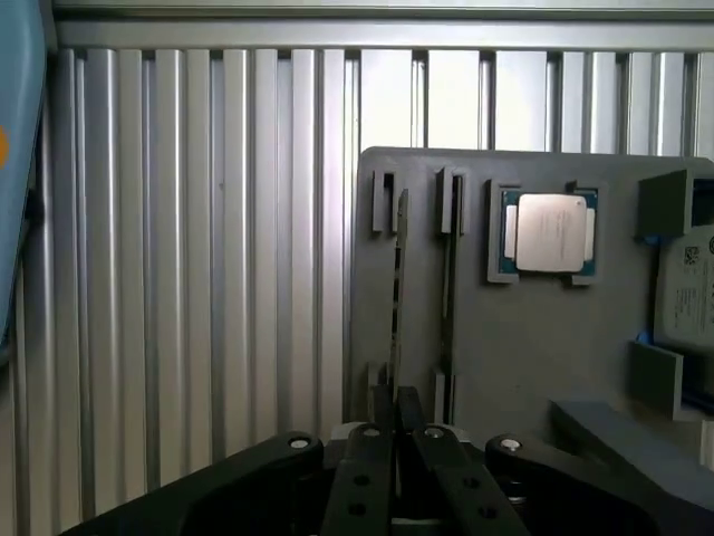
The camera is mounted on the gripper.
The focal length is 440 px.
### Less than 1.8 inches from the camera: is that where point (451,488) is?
nope

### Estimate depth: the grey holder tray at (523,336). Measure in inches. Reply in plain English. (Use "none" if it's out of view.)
10.0 inches.

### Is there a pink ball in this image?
nope

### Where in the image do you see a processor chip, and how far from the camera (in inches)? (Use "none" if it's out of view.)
(550,232), 9.4 inches

